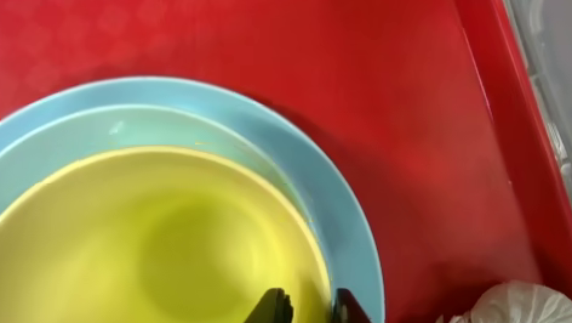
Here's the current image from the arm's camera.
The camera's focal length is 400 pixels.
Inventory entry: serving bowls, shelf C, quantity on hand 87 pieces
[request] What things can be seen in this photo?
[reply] Stacked dishes, red tray, crinkled whitish plastic, gripper tips
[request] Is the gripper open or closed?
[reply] Open, with a gap between its tips
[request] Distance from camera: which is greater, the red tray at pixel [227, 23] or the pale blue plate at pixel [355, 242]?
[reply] The red tray
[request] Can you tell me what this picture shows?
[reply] A yellow bowl sits inside pale blue dishes on a red surface, with two dark gripper tips at the bottom edge and some crinkled whitish plastic in the corner.
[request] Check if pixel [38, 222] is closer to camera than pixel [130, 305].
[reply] Yes
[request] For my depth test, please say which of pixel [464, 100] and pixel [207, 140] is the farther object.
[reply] Pixel [464, 100]
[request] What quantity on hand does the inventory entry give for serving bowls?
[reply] 87 pieces
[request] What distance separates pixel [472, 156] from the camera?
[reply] Roughly 192 mm
